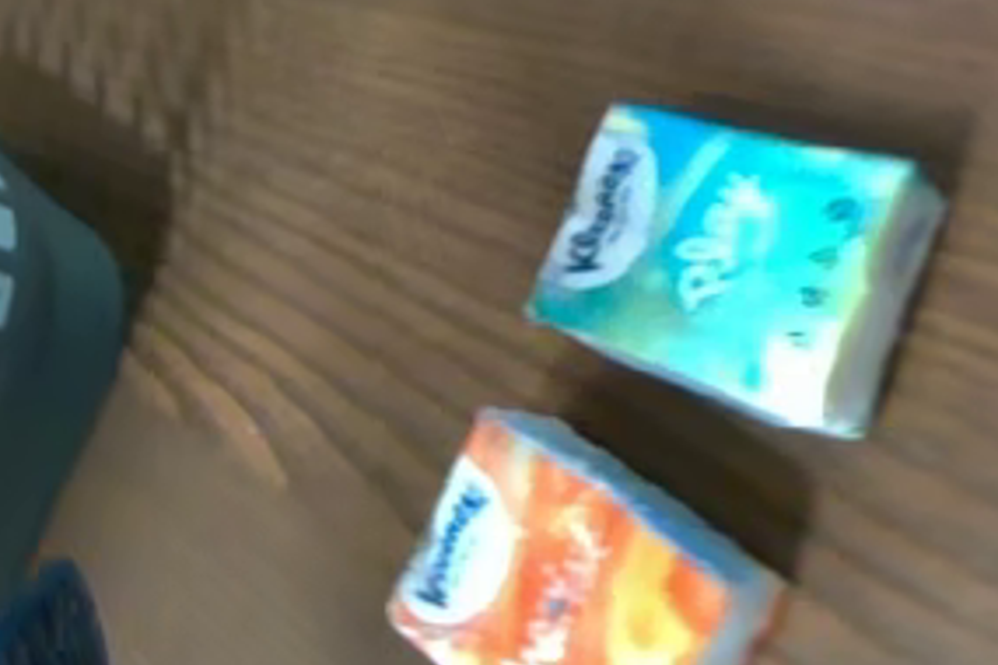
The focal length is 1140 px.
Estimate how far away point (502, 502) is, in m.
0.240
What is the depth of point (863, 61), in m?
0.249
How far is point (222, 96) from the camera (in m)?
0.400
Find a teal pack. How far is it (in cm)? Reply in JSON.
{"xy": [744, 239], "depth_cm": 21.9}
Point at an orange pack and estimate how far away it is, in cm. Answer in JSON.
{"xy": [579, 600], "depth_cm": 22.2}
